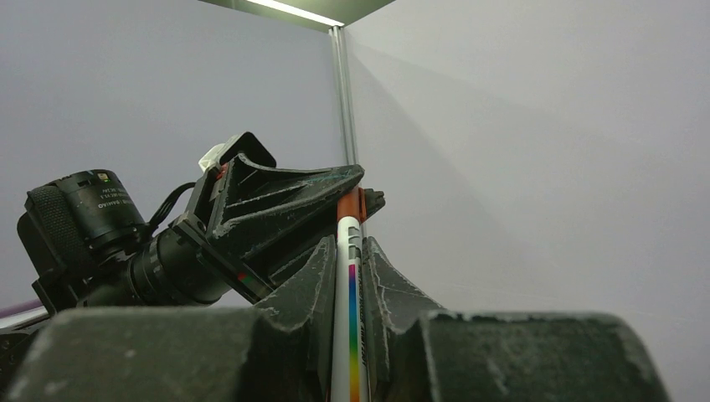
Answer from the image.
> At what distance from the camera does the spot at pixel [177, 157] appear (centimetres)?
70.9 centimetres
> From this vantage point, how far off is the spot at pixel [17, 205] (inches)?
21.5 inches
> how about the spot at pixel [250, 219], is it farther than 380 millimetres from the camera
Nope
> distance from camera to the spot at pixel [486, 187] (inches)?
30.2 inches
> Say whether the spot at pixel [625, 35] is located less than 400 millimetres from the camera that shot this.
Nope
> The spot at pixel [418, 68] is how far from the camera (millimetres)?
850 millimetres
